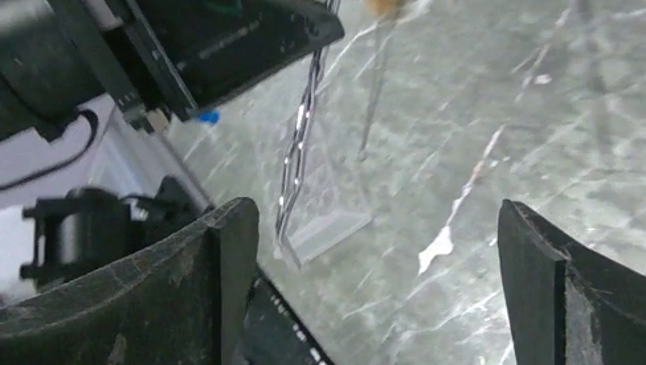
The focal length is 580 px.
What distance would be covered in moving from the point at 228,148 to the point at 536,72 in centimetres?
33.7

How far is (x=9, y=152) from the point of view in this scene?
0.751 m

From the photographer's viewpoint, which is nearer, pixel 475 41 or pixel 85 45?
pixel 85 45

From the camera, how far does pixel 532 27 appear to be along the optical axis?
1.127ft

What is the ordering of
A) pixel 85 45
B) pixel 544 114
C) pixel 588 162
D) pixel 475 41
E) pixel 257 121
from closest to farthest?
pixel 85 45
pixel 588 162
pixel 544 114
pixel 475 41
pixel 257 121

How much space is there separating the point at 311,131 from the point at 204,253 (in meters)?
0.372

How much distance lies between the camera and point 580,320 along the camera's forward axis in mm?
83

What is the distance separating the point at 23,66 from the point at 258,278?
31.2 centimetres

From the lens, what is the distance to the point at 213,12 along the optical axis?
0.841 ft

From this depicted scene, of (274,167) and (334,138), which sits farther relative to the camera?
(274,167)

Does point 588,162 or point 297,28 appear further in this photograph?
point 588,162

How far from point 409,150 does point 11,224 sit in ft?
1.025

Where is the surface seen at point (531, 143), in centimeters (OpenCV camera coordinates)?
(12.7, -2.4, 33.7)

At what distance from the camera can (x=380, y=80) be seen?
43.9cm

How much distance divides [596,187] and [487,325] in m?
0.108

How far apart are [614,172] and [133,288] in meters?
0.278

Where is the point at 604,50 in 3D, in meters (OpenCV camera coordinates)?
(0.161, -0.075, 0.307)

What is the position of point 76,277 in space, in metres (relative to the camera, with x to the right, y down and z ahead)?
(-0.190, 0.072, 0.482)

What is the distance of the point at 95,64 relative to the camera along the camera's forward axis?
0.779 ft

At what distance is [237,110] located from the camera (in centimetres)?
58.3

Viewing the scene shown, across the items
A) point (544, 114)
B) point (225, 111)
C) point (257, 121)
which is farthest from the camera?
point (225, 111)

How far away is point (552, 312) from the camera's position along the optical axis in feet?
0.323

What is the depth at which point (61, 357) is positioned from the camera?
0.074 m
